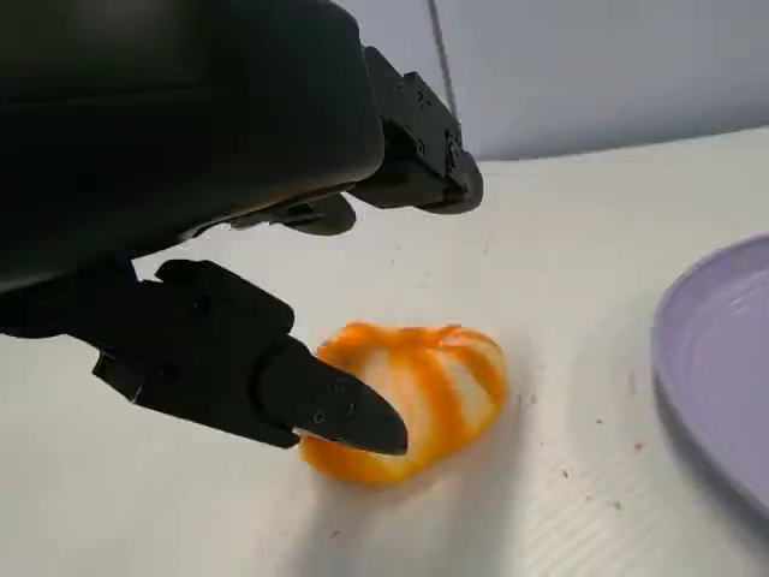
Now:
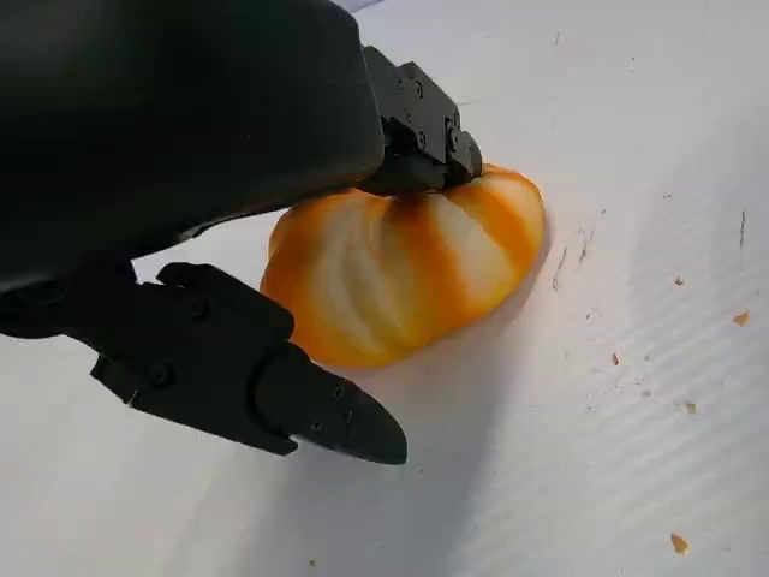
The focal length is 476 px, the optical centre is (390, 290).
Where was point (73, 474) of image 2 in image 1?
out of view
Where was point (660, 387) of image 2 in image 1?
[599, 492]
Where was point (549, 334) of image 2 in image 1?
[519, 457]
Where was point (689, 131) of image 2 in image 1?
[591, 315]
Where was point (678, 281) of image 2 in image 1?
[600, 419]
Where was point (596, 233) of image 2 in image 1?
[541, 383]
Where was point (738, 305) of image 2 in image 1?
[638, 436]
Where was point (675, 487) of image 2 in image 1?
[618, 560]
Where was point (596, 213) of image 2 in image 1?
[538, 368]
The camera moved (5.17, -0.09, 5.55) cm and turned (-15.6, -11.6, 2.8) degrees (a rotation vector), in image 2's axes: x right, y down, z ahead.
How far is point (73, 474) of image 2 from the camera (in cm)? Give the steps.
Same point in image 1: out of view, so can't triangulate
Depth ≈ 21.4 cm
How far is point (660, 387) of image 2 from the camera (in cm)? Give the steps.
Same point in image 1: (599, 492)
Lens distortion: small
With the camera's turn undone = (599, 492) rotated by (15.6, 11.6, -2.8) degrees = (713, 353)
Disparity in x = 713 − 660 = 53 px
Pixels from centre = 713 − 390 = 323 px
Depth = (focal length × move right − pixels from centre × move ahead) ÷ disparity = (476 × 5.17 − 323 × 5.55) ÷ 53 = (2460.92 − 1792.65) ÷ 53 = 668.27 ÷ 53 = 12.6 cm
